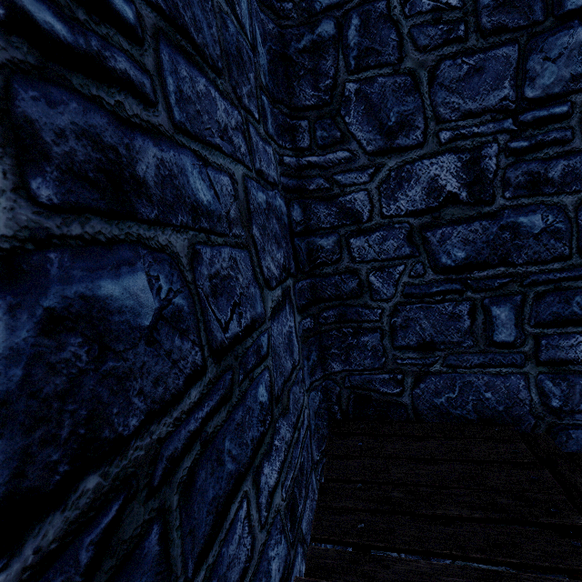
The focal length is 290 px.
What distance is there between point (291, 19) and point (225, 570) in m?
4.30

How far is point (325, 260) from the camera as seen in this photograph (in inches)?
130

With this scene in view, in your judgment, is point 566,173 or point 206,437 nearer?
point 206,437

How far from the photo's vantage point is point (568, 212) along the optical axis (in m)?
2.74

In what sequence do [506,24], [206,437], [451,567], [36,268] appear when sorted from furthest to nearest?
[506,24] > [451,567] > [206,437] > [36,268]

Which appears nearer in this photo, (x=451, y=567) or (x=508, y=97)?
(x=451, y=567)

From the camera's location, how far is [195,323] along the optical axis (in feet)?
4.02

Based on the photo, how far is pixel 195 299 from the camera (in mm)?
1247

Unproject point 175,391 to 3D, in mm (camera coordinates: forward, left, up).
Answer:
(1062, 423, -367)

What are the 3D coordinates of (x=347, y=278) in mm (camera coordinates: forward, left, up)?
(3330, -650, 140)

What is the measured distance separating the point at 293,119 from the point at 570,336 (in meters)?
3.58

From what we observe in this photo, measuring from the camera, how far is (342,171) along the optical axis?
3143 millimetres

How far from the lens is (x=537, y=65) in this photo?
8.54 feet

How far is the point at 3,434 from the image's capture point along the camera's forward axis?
569 millimetres

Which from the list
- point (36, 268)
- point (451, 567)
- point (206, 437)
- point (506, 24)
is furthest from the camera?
point (506, 24)

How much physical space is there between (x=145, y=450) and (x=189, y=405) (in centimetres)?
25

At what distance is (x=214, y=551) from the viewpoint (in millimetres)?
1200

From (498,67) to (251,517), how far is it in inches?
159

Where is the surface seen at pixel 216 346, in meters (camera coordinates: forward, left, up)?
(1.38, 0.35, -0.26)

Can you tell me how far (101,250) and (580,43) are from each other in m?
4.01

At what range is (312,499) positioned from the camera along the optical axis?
9.27 feet

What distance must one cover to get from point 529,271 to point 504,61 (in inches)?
77.2

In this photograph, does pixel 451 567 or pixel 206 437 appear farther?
pixel 451 567
